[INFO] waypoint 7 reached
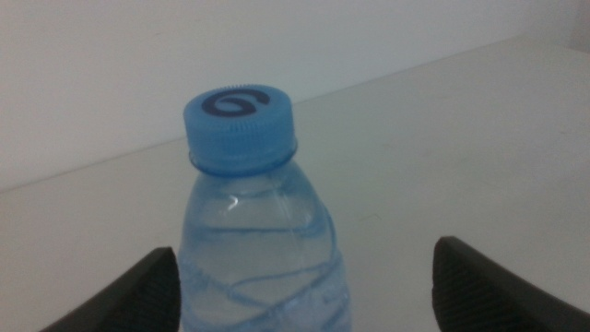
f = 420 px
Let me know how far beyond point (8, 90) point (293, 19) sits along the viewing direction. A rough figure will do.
About 10 cm
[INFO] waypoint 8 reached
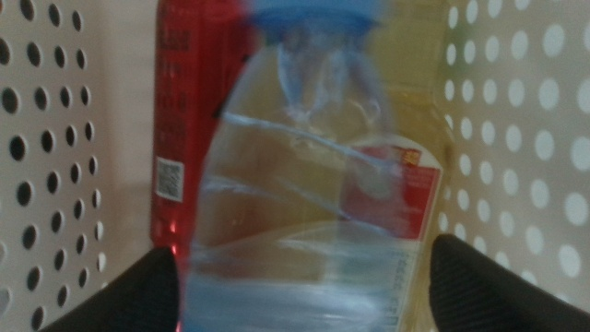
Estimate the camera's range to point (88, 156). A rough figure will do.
About 19 cm
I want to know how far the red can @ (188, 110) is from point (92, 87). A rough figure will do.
About 4 cm
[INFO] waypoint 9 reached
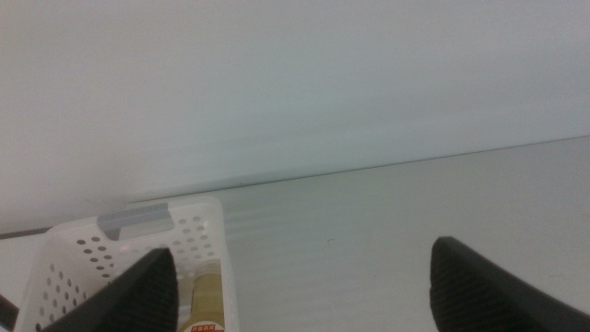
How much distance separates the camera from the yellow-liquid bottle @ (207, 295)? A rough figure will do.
About 47 cm
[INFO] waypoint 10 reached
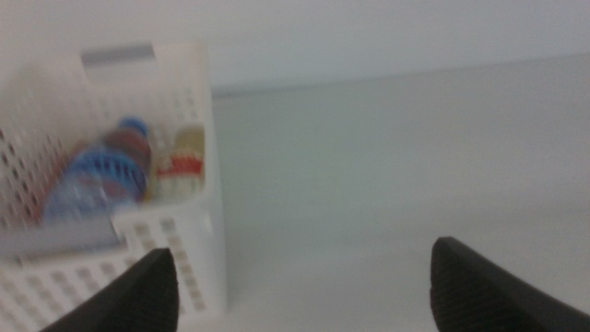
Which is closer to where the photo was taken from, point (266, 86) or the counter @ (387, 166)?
The counter @ (387, 166)
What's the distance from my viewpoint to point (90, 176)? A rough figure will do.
About 37 cm
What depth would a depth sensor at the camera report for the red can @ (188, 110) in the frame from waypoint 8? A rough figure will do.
About 20 cm
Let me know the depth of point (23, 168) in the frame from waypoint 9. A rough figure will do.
About 56 cm
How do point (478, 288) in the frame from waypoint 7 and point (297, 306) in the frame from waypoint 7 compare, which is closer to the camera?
Point (478, 288) in the frame from waypoint 7
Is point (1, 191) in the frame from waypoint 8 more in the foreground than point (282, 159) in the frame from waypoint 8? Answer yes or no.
Yes
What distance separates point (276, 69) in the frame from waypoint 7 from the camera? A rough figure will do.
About 47 cm
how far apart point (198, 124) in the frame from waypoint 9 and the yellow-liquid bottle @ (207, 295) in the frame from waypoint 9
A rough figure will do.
About 21 cm
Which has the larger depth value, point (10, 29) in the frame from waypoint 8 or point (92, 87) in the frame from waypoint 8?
Point (92, 87) in the frame from waypoint 8
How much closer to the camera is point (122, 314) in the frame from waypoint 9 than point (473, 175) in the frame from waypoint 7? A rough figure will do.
28 cm
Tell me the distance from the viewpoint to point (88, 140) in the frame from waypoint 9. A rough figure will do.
About 53 cm
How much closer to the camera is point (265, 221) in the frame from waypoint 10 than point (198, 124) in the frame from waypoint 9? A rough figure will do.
12 cm
